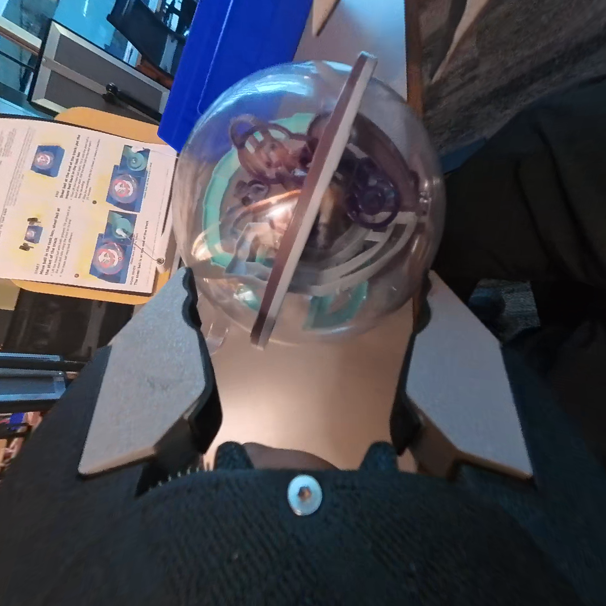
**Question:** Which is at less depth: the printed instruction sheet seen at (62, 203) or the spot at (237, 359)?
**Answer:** spot at (237, 359)

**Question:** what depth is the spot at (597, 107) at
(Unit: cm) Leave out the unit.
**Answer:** 27.3

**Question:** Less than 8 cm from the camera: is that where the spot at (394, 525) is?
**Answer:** Yep.

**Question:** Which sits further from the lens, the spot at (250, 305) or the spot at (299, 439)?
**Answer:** spot at (299, 439)

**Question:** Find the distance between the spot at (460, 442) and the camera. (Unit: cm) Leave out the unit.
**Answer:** 6.2

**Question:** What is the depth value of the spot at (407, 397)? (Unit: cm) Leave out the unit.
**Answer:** 7.1

